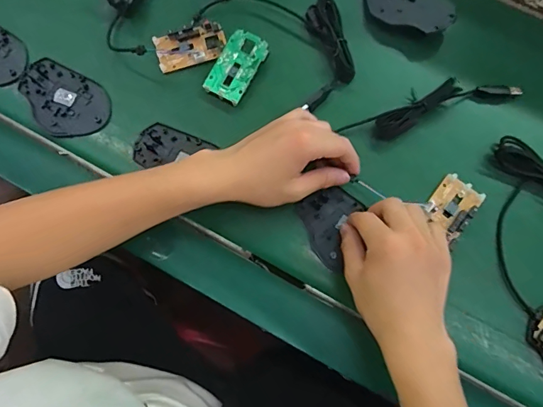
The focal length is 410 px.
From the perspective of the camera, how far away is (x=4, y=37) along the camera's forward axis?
487 millimetres

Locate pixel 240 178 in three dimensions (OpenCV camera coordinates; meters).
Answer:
(-0.028, -0.023, 0.377)

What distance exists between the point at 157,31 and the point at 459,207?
394mm

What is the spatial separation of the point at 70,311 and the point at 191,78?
0.599 m

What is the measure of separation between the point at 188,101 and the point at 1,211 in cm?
21.6

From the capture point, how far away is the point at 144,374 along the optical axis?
1.712 feet

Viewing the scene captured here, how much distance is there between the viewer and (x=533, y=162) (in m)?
0.431

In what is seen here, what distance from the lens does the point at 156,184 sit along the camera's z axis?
376mm

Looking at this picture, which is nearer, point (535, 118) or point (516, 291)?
point (516, 291)

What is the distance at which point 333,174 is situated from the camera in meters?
0.413

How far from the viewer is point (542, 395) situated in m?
0.403

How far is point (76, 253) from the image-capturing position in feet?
1.226

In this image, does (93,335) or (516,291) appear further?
(93,335)

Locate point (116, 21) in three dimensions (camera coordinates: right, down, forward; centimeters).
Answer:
(-18.4, -21.6, 49.1)

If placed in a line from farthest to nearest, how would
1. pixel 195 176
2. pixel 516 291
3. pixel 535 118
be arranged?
pixel 535 118 > pixel 516 291 > pixel 195 176

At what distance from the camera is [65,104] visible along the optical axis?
463mm

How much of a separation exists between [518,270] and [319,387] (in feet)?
1.249

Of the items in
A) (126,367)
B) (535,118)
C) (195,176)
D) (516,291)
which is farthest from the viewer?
(126,367)

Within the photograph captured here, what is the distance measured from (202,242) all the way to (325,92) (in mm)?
214

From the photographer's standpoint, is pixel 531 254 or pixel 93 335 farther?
pixel 93 335

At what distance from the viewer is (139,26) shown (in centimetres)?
48.9

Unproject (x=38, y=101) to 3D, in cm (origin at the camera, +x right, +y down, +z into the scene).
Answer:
(-26.2, -11.5, 46.5)
